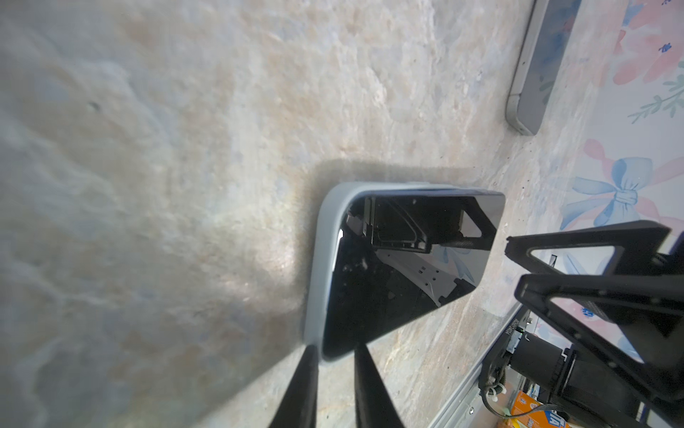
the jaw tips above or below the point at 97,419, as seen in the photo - above
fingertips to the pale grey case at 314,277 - 0.031 metres
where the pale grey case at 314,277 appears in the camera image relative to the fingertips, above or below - above
